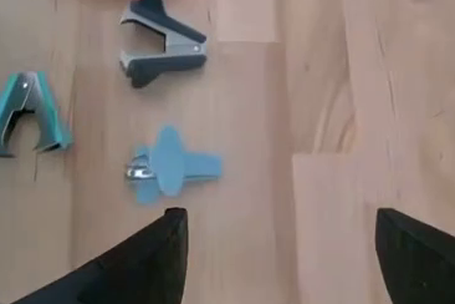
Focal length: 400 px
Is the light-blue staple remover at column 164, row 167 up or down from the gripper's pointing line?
down
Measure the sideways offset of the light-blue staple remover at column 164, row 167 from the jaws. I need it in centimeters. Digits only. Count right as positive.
-5.5
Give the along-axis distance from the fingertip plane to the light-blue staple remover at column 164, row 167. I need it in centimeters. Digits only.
9.9
